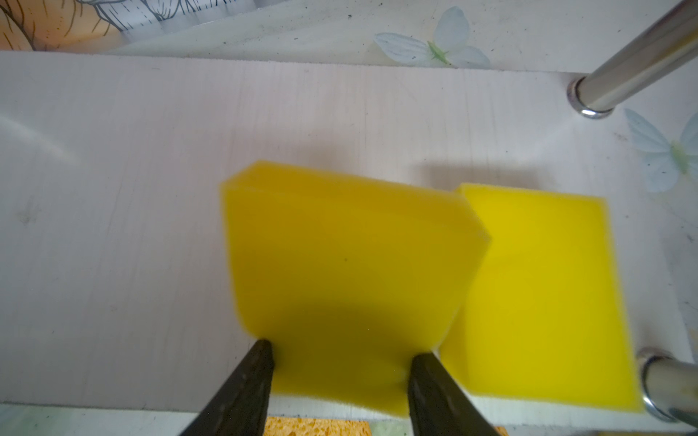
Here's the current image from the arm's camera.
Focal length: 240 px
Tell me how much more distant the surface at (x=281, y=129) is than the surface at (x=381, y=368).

The depth of the surface at (x=281, y=129) exceeds that of the surface at (x=381, y=368) by 74 mm.

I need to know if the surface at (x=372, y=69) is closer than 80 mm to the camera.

no

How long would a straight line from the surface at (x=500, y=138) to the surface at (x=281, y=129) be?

The estimated distance from the surface at (x=281, y=129) to the surface at (x=500, y=138) is 141 mm.

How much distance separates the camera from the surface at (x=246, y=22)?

Along the camera's viewing axis, the surface at (x=246, y=22) is 265 mm out.

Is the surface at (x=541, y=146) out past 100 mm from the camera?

yes

